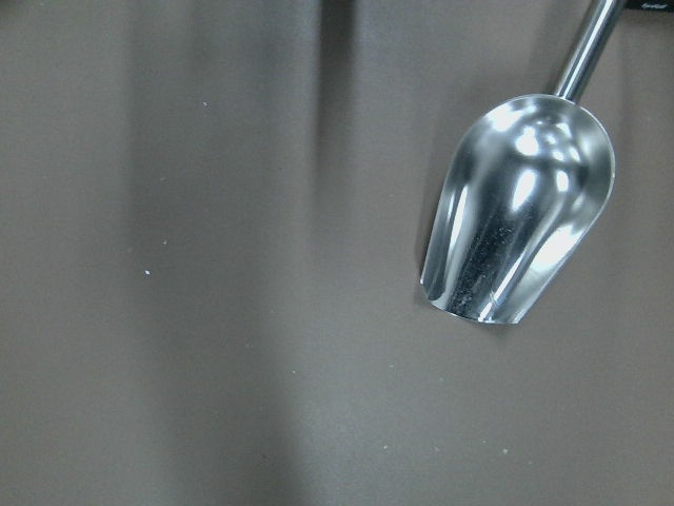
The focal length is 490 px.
* **the surface at <378, 173> depth:** 32.6 centimeters
* **the surface at <86, 110> to the surface at <246, 440> straight line:** 24.5 centimeters
* **depth at the surface at <409, 427>:** 33.6 centimeters
* **viewer distance to the surface at <171, 369>:** 32.9 centimeters
* **the surface at <86, 110> depth (from camera):** 31.9 centimeters
* **3D dist the surface at <378, 173> to the surface at <599, 76>:** 16.2 centimeters
